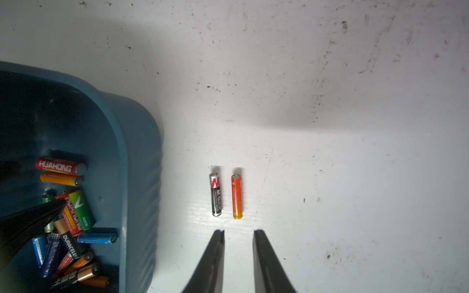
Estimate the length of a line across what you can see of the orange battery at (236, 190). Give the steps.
Actual span ≈ 4.4 cm
Edges: (236, 174), (237, 218)
Span in the image = √((237 - 236)² + (218 - 174)²) = 44 px
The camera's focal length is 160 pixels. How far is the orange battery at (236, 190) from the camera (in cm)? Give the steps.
Depth = focal length × actual span / span in the image = 160 × 4.4 / 44 = 16.0 cm
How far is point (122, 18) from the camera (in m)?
0.156
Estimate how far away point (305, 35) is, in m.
0.146
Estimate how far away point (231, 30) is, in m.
0.150
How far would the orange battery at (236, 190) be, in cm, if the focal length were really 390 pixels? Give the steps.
Depth = focal length × actual span / span in the image = 390 × 4.4 / 44 = 39.0 cm
